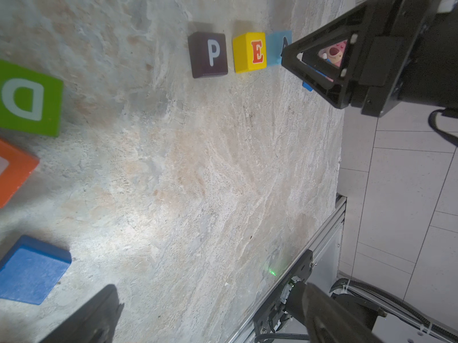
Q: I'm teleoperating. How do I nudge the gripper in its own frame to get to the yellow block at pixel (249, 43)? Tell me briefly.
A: 34mm right, 113mm up and 146mm forward in the gripper frame.
